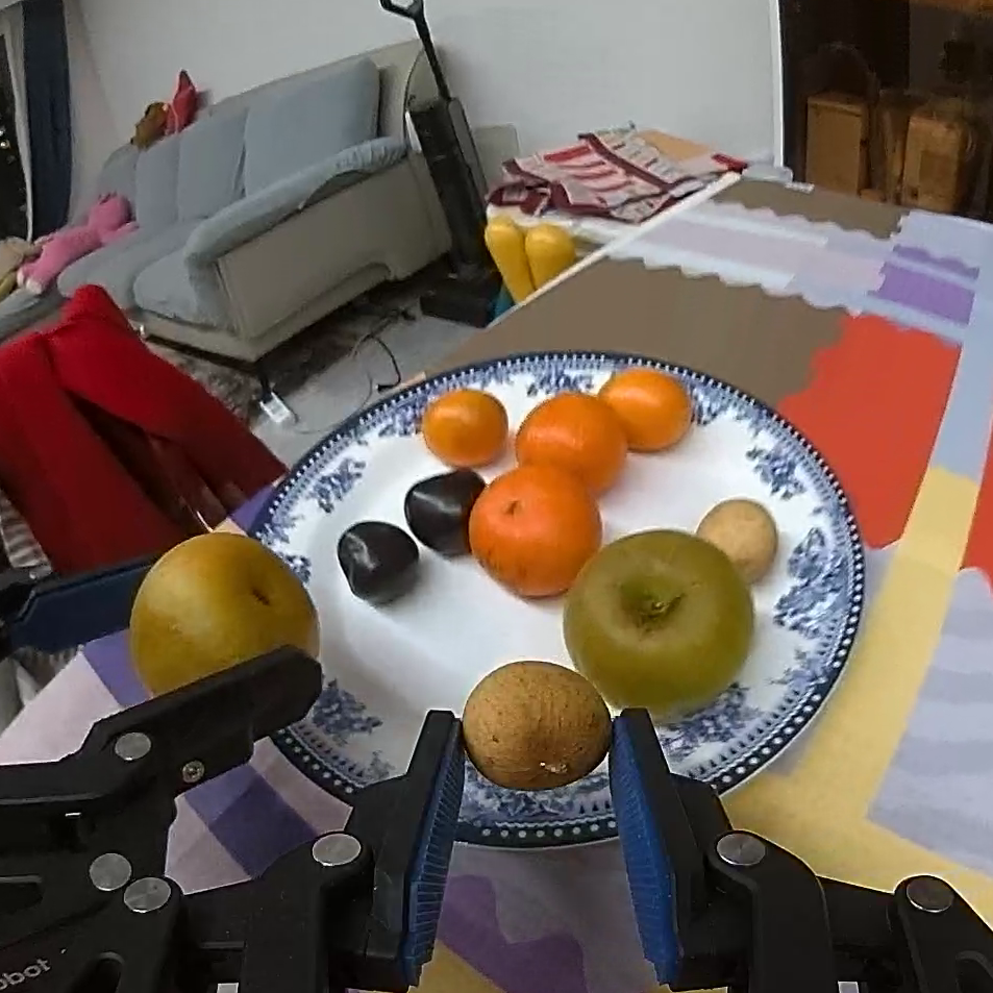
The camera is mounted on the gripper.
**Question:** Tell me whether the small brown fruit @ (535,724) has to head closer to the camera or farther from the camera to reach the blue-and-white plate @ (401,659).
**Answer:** farther

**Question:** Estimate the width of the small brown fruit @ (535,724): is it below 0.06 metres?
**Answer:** yes

